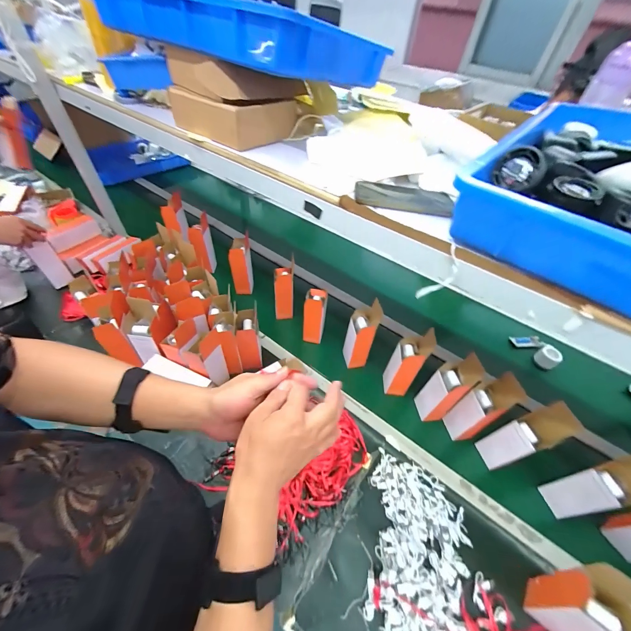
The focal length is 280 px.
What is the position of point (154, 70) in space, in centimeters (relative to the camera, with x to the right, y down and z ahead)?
(-33.6, -51.1, 58.8)

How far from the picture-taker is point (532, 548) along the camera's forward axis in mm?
591

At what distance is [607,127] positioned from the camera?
556mm

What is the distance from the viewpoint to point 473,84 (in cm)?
174.9

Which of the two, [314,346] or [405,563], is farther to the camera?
[314,346]

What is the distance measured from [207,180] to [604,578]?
82.90 inches

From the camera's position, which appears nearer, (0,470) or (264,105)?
(0,470)

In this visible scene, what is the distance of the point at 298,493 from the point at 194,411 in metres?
0.402

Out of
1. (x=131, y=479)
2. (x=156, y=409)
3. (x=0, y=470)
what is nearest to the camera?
(x=0, y=470)

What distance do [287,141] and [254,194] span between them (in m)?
0.989

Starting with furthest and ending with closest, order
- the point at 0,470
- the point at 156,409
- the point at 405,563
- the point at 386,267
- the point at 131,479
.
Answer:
the point at 386,267 > the point at 405,563 > the point at 156,409 > the point at 131,479 > the point at 0,470

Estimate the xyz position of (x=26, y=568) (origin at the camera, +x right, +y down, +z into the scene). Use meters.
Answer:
(-0.185, 0.163, 0.181)

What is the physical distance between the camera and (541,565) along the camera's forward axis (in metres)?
0.567

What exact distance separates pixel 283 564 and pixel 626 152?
96.2 centimetres

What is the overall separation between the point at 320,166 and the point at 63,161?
6.371ft

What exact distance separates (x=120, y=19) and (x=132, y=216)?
1096 millimetres

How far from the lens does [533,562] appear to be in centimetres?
57.2

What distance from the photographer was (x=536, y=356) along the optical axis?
3.008 feet

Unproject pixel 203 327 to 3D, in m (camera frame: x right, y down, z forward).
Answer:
(-0.294, 0.032, 0.744)

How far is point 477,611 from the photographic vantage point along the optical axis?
0.528 m

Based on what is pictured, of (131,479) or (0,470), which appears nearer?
(0,470)

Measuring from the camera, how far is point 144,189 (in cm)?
153.3

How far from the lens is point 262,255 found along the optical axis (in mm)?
1217
